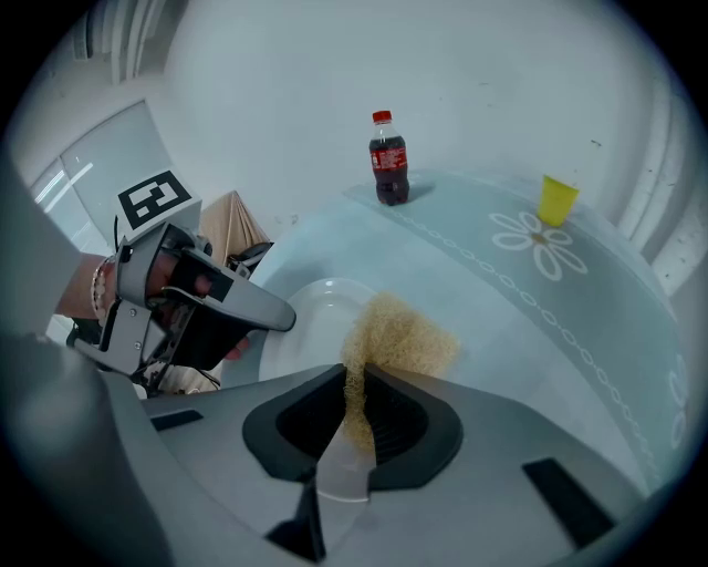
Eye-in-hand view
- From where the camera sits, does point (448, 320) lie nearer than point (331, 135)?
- yes
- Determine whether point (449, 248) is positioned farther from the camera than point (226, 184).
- no
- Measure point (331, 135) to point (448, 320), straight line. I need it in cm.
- about 94.7 cm
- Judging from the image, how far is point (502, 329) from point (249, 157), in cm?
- about 161.3 cm
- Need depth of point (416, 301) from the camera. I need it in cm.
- about 15.3 cm
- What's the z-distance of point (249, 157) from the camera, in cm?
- about 97.2 cm
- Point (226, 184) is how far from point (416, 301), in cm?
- about 216.9 cm
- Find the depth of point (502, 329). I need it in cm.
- about 11.3 cm
